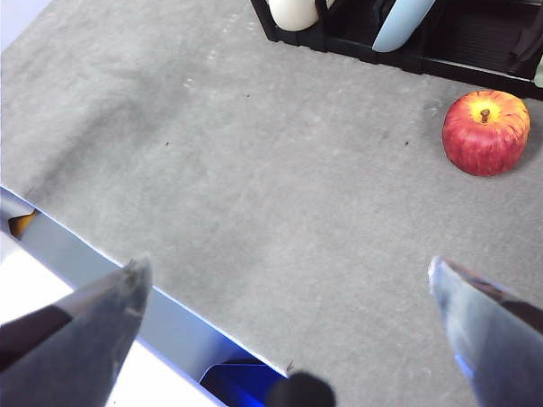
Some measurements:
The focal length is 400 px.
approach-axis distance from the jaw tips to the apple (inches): 8.7
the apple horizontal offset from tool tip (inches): 6.3 to the right
